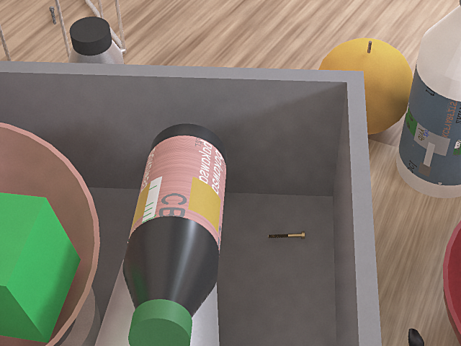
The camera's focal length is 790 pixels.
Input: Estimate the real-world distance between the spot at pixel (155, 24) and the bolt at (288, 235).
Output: 27.6 centimetres
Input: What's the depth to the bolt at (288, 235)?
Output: 56.7 centimetres
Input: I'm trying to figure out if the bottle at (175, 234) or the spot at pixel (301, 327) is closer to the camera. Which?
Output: The bottle at (175, 234)
